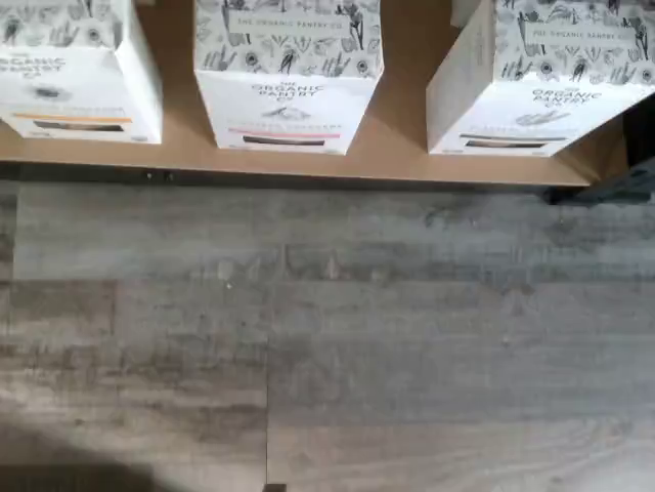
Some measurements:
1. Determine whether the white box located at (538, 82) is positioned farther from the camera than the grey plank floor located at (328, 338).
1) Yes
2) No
2
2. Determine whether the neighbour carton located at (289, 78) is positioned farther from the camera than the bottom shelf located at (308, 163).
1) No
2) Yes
1
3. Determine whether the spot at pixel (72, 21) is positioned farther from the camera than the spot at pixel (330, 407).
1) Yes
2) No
2
